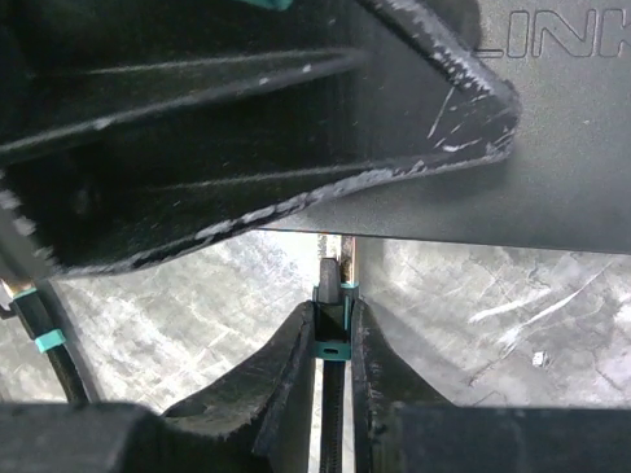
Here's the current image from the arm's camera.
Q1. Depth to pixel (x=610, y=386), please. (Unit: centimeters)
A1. 13.9

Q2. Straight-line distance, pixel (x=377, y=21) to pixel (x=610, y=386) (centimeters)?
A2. 12.5

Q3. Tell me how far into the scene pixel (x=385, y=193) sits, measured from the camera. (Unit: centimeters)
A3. 12.3

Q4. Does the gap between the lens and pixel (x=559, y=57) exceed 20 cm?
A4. nope

